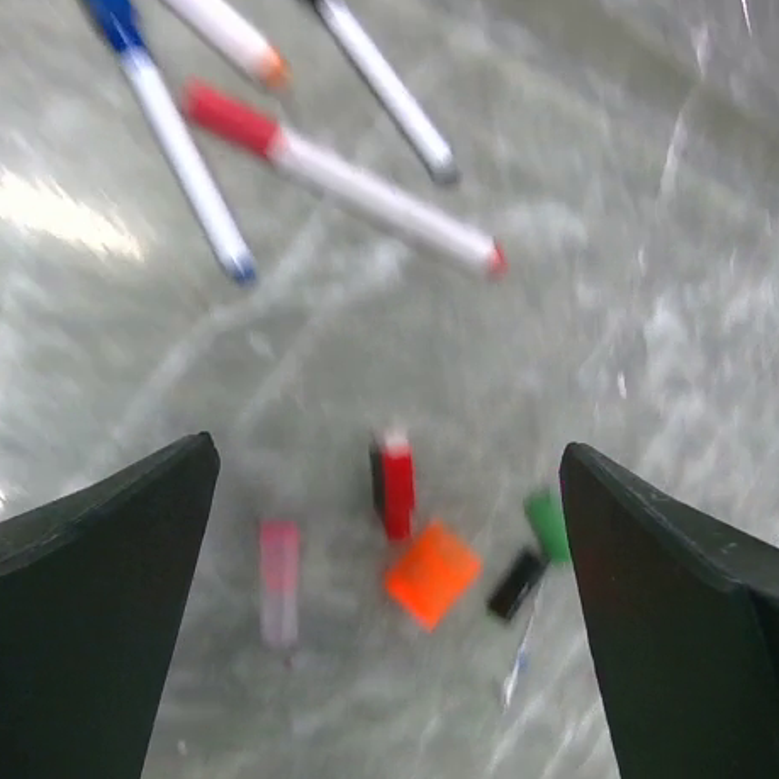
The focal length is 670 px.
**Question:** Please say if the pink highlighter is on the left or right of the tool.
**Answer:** Left.

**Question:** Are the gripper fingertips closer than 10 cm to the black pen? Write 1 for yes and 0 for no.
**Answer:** 0

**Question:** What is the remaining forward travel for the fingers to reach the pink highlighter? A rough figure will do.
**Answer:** 2 cm.

